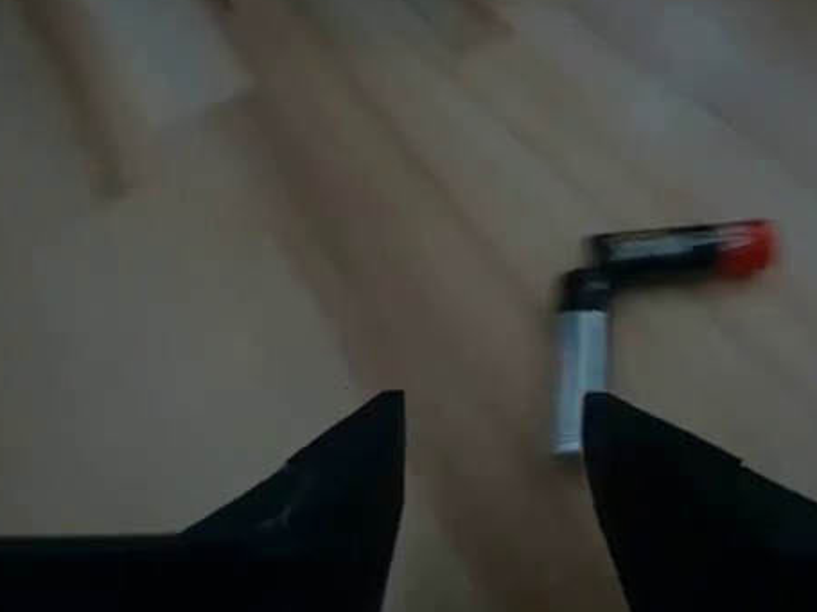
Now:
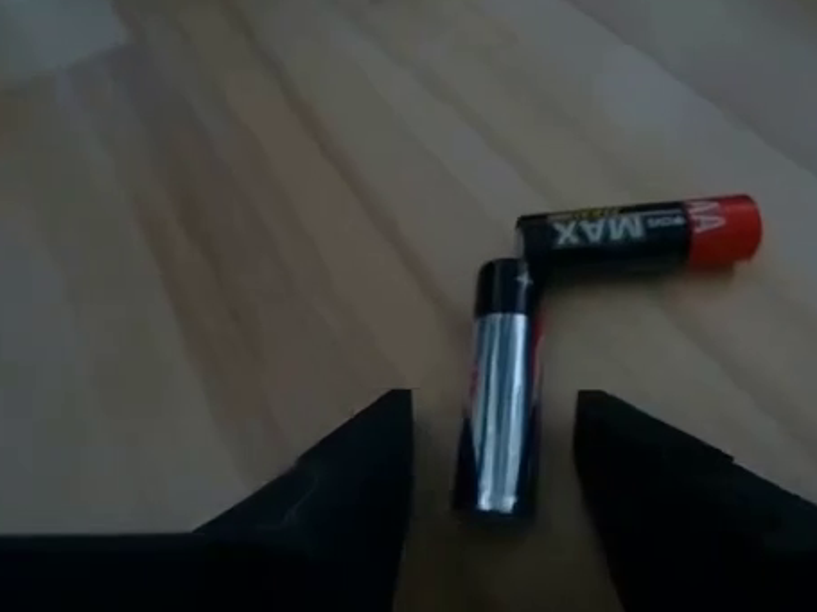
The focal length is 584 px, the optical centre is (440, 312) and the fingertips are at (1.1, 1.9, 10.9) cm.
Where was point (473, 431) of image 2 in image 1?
[558, 396]
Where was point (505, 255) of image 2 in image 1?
[579, 265]
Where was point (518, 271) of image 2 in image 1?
[591, 278]
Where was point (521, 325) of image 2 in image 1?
[595, 319]
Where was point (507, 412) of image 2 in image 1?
[588, 381]
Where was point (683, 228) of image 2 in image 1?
[711, 247]
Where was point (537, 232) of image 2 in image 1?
[605, 248]
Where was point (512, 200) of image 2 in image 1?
[579, 219]
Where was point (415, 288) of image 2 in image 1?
[509, 289]
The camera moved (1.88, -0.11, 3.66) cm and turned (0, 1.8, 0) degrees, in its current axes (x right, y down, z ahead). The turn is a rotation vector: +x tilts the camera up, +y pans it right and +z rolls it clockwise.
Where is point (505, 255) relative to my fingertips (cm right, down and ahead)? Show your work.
Same point in image 1: (579, 265)
Lens distortion: small
With the camera's turn undone = (579, 265) rotated by (0, -1.8, 0) degrees = (560, 265)
Disparity in x = 560 − 505 = 55 px
Pixels from centre = 560 − 440 = 120 px
Depth = (focal length × move right − pixels from centre × move ahead) / disparity = (584 × 1.88 − 120 × 3.66) / 55 = (1097.92 − 439.2) / 55 = 658.72 / 55 = 12.0 cm
Right of the camera = (x − centre x) × depth / focal length = (505 − 440) × 12.0 / 584 = 1.3 cm
Down from the camera = (y − centre y) × depth / focal length = (255 − 312) × 12.0 / 584 = -1.2 cm
Offset = (right, down, depth) − fingertips = (1.3, -1.2, 12.0) − (1.1, 1.9, 10.9) = (0.2, -3.1, 1.1) cm
Between the fingers? no
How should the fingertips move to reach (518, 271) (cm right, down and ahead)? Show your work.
Same point in image 1: (591, 278)
Lens distortion: small
With the camera's turn undone = (591, 278) rotated by (0, -1.8, 0) degrees = (572, 278)
Disparity in x = 572 − 518 = 54 px
Pixels from centre = 572 − 440 = 132 px
Depth = (focal length × move right − pixels from centre × move ahead) / disparity = (584 × 1.88 − 132 × 3.66) / 54 = (1097.92 − 483.12) / 54 = 614.8 / 54 = 11.4 cm
Right of the camera = (x − centre x) × depth / focal length = (518 − 440) × 11.4 / 584 = 1.5 cm
Down from the camera = (y − centre y) × depth / focal length = (271 − 312) × 11.4 / 584 = -0.8 cm
Offset = (right, down, depth) − fingertips = (1.5, -0.8, 11.4) − (1.1, 1.9, 10.9) = (0.4, -2.7, 0.5) cm
Between the fingers? no
